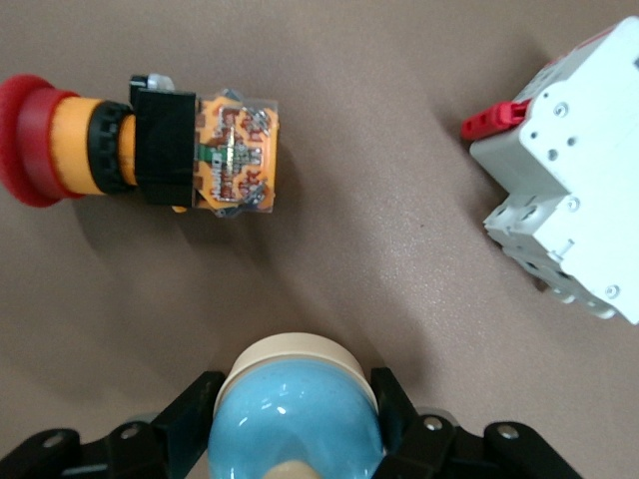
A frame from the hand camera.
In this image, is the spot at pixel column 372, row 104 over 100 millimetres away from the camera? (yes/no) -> yes
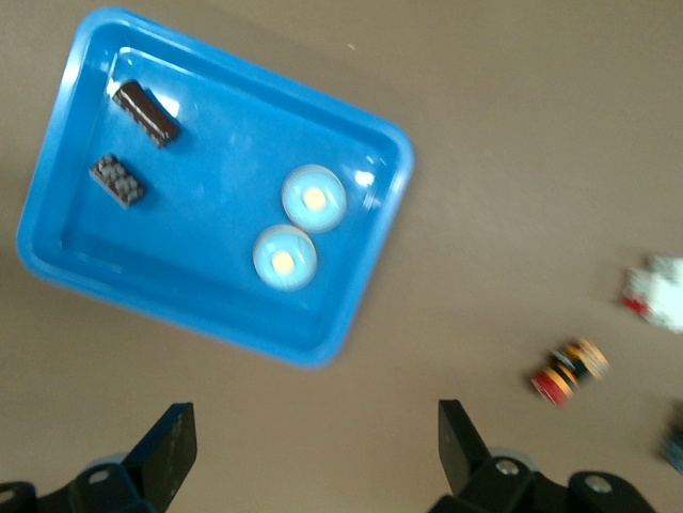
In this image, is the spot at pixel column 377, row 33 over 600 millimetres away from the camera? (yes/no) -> no
